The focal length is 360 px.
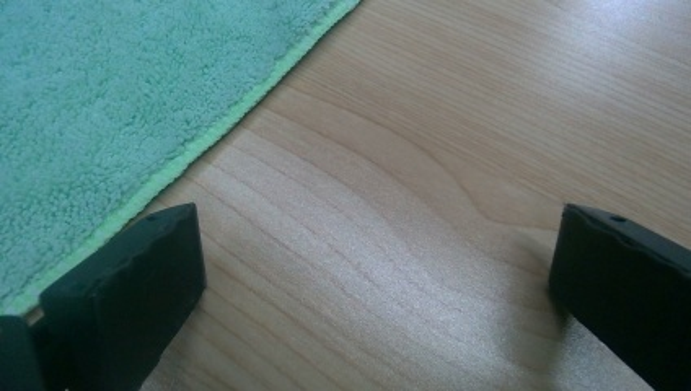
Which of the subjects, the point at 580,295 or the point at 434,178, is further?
the point at 434,178

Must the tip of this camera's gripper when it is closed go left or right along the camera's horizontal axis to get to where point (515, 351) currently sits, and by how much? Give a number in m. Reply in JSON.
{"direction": "right", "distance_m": 0.034}

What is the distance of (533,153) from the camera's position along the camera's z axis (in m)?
0.113

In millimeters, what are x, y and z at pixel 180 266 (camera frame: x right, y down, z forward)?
(-34, 15, 74)

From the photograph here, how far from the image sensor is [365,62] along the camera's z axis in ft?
0.430

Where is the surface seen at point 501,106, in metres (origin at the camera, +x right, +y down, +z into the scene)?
(0.054, -0.031, 0.122)

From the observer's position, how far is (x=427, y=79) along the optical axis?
12.8 centimetres

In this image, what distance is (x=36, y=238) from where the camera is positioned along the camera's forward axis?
10.1cm

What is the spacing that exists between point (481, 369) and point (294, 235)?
5.9cm

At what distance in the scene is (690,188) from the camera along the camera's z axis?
108mm

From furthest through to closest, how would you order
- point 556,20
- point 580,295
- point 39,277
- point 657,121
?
1. point 556,20
2. point 657,121
3. point 39,277
4. point 580,295

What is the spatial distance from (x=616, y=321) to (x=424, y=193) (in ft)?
0.180

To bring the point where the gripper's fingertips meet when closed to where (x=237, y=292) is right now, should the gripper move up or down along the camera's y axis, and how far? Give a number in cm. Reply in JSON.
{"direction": "down", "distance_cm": 2.0}

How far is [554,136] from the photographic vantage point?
0.116m

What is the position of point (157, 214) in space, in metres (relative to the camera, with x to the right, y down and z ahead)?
(-0.041, 0.004, 0.077)

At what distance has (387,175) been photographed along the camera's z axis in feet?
0.362

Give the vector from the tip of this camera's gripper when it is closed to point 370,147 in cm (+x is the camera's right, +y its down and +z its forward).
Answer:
(0.0, -2.2, 0.2)

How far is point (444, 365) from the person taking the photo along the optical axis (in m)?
0.087

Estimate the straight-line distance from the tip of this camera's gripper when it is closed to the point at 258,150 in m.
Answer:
0.042

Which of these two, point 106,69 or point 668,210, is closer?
point 668,210

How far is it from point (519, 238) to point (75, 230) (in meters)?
0.128

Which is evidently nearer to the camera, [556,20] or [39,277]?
[39,277]

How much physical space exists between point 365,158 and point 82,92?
103mm

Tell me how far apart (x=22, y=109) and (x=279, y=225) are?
0.101 m

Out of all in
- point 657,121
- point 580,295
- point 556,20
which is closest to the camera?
point 580,295

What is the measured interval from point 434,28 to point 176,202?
11.5cm

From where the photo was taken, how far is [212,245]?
10.1 cm
